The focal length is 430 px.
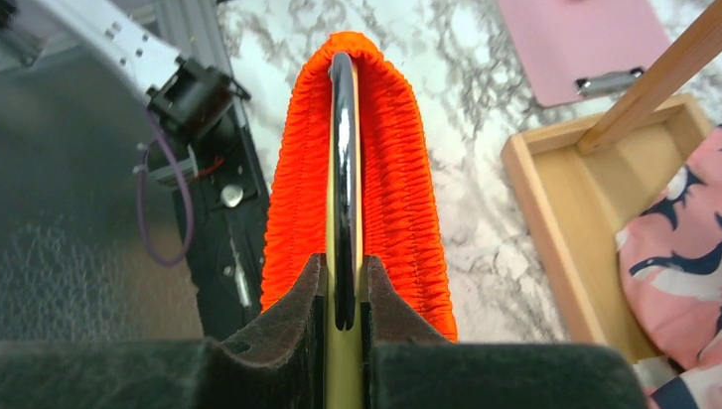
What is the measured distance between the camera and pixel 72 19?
16.42 inches

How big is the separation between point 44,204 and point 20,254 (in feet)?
0.234

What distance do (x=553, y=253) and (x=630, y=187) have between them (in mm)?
156

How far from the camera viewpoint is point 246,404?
0.051 m

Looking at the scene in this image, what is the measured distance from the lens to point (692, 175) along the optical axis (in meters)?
0.503

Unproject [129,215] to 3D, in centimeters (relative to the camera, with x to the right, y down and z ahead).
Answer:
(-30.9, 1.5, 57.6)

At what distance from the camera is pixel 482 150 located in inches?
22.55

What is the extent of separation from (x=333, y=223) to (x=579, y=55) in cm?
61.3

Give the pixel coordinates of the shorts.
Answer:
(401,196)

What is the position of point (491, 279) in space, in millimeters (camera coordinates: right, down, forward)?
(157, 91, 517)

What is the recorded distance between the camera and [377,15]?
659 mm

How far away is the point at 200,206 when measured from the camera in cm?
57.1

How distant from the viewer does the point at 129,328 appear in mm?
527

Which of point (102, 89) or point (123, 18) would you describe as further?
point (102, 89)

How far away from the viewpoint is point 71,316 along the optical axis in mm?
538

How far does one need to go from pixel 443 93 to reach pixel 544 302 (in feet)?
1.007

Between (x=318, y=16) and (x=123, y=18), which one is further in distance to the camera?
(x=318, y=16)

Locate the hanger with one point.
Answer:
(343,384)

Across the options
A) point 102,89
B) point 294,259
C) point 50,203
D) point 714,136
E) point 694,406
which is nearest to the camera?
point 294,259
